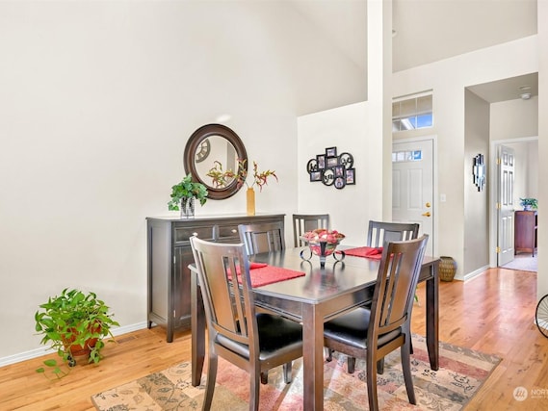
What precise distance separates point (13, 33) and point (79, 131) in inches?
30.1

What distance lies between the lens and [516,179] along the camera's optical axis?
22.1ft

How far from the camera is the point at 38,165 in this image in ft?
8.58

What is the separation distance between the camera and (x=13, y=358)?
2519 mm

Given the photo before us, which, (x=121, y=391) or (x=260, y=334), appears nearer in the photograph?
(x=260, y=334)

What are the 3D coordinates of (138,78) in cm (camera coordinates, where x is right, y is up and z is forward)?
(-122, 114, 315)

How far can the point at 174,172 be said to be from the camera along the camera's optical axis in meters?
3.41

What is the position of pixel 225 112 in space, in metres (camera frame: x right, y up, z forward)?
(-0.52, 1.02, 3.82)

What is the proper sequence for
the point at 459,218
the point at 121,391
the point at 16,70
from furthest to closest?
the point at 459,218 > the point at 16,70 > the point at 121,391

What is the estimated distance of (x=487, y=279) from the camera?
4.83 meters

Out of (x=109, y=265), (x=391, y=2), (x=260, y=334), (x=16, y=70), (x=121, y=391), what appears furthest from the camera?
(x=391, y=2)

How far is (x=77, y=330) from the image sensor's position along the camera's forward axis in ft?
7.95

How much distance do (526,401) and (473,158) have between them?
372 centimetres

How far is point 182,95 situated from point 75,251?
1724 millimetres

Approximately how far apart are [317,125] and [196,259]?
317 centimetres

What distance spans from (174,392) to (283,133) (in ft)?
10.7

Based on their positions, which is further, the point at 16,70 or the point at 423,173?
the point at 423,173

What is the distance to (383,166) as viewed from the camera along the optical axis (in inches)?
142

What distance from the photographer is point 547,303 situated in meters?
2.98

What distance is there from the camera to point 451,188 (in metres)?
4.82

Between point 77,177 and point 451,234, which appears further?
point 451,234

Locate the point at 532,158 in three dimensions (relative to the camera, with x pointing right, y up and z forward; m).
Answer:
(5.38, 0.98, 7.26)

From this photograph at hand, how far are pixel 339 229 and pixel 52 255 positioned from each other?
298cm
